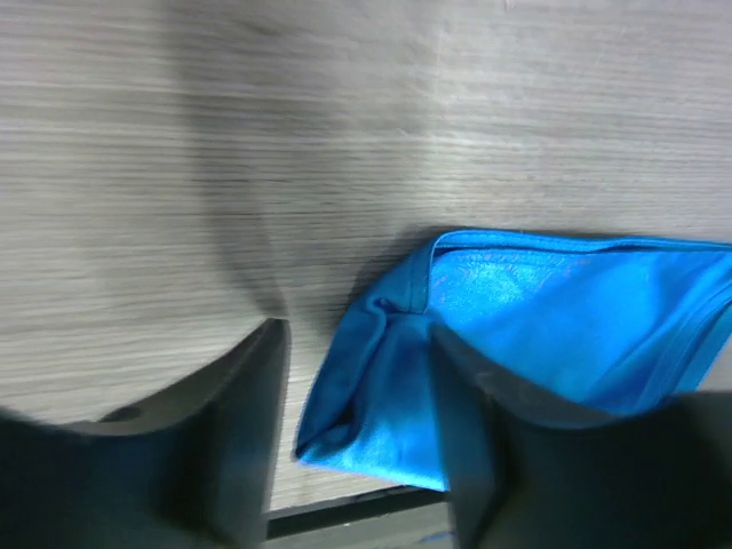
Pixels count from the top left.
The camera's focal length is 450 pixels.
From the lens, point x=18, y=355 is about 0.137 meters away.
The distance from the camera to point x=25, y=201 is 0.108 meters.
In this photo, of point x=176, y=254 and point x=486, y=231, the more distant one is point x=486, y=231.
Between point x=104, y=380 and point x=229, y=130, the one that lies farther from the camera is point x=104, y=380.
